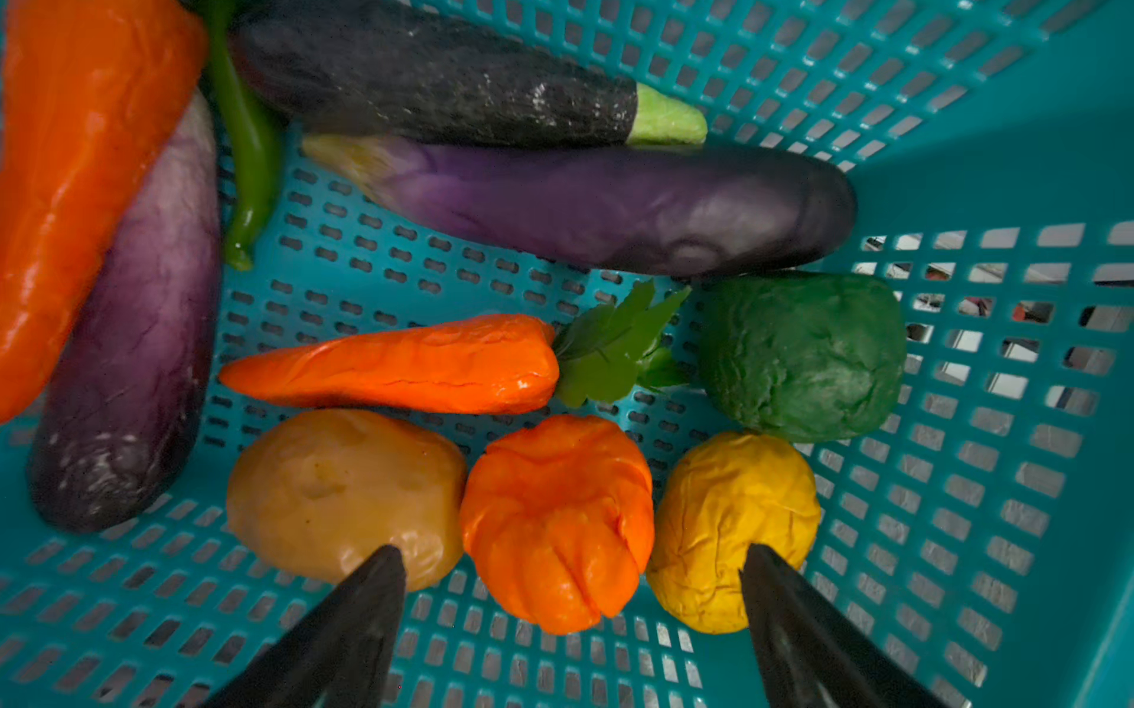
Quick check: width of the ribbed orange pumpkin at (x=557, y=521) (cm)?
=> The ribbed orange pumpkin at (x=557, y=521): about 6.3 cm.
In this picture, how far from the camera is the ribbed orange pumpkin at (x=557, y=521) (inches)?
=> Around 4.9 in.
